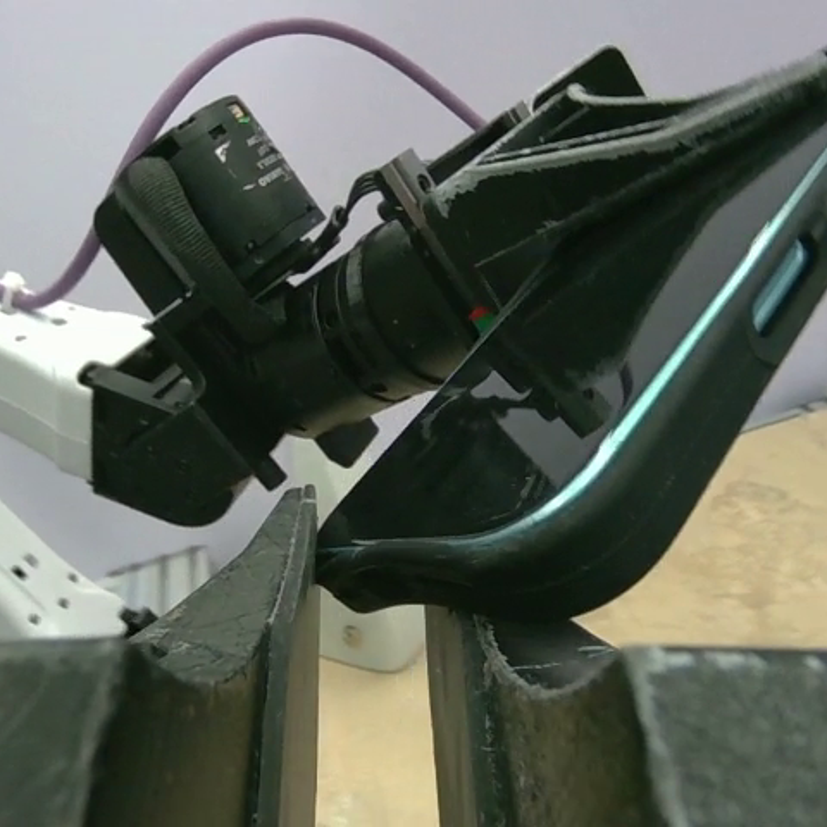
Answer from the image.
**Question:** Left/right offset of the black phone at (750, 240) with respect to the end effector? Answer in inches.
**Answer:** right by 2.1 inches

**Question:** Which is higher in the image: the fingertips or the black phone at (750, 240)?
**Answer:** the black phone at (750, 240)

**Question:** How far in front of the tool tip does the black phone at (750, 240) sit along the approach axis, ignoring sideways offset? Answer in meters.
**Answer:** 0.007 meters

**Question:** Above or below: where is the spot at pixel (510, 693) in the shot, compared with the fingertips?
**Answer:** below

